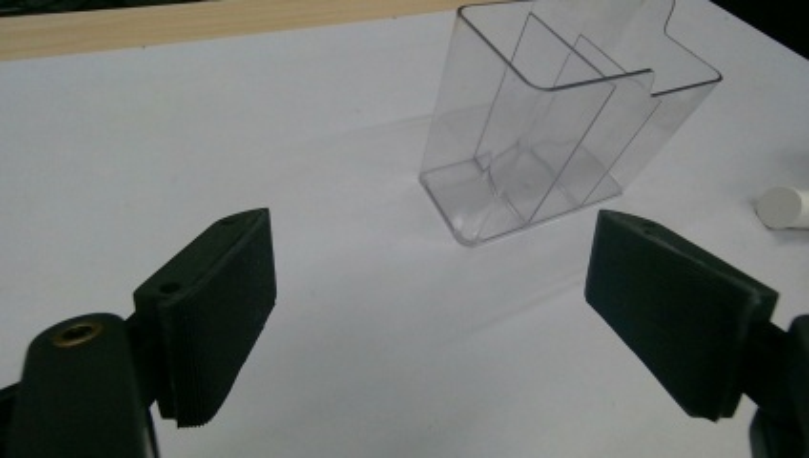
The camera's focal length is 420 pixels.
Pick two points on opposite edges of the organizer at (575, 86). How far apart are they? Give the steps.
True span ≈ 14.1 cm
Opposite edges: (429, 141), (685, 48)
Apparent span = √((685 − 429)² + (141 − 48)²) = 272 px
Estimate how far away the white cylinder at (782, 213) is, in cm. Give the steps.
True span ≈ 2.5 cm
Opposite edges: (782, 187), (782, 228)
Apparent span = 228 − 187 = 41 px
Distance = focal length × true span ÷ apparent span = 420 × 2.5 ÷ 41 = 25.6 cm
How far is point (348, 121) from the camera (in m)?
0.273
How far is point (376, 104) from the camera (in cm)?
28.8
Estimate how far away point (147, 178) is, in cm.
22.5
